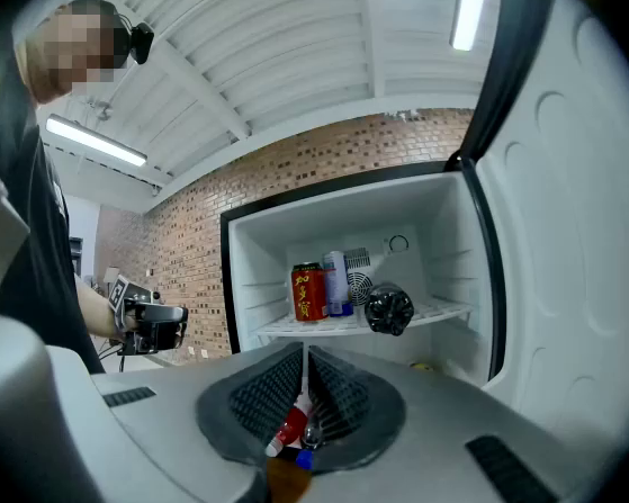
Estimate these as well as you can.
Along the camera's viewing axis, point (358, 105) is 1.4 meters out.
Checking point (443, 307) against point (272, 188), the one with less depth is point (443, 307).
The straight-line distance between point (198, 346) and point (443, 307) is 2.1 meters.
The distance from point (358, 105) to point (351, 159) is 0.7 meters.
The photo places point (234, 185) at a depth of 1.6 meters.
